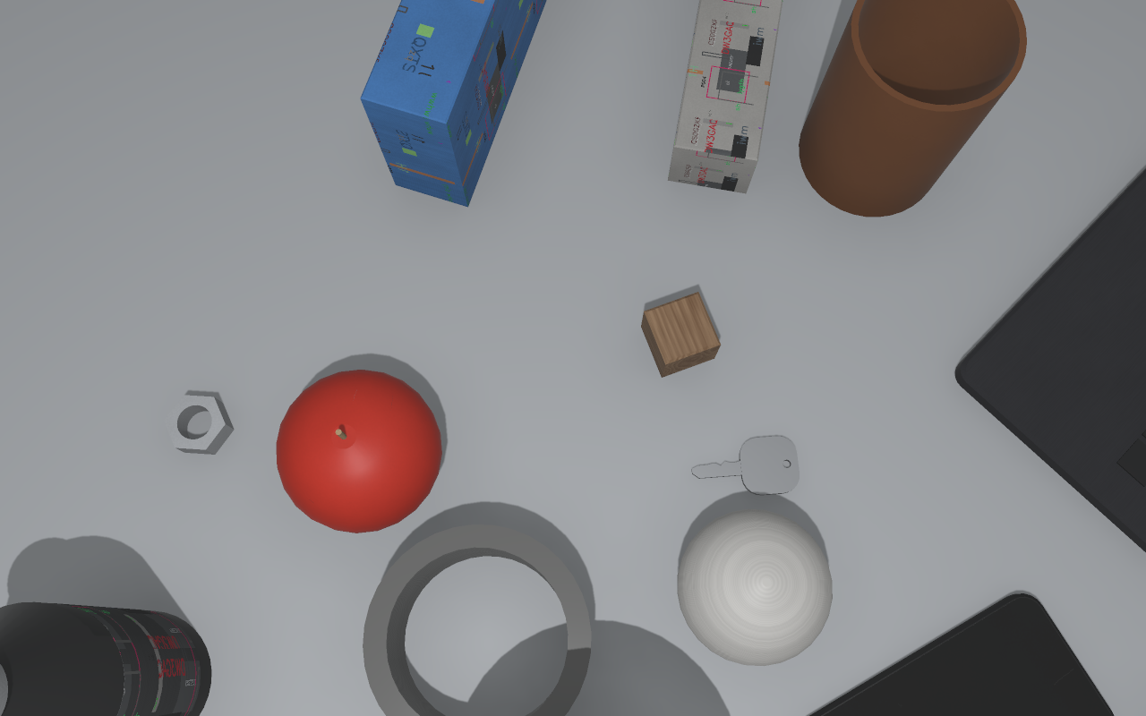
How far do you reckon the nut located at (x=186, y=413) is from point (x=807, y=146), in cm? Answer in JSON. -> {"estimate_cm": 33.2}
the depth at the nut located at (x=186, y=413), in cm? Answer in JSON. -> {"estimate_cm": 51.2}
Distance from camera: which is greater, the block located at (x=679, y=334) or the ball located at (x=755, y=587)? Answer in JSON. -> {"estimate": "block"}
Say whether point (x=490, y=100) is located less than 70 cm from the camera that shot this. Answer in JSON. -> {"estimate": true}
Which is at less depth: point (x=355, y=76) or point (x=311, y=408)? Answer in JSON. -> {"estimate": "point (x=311, y=408)"}
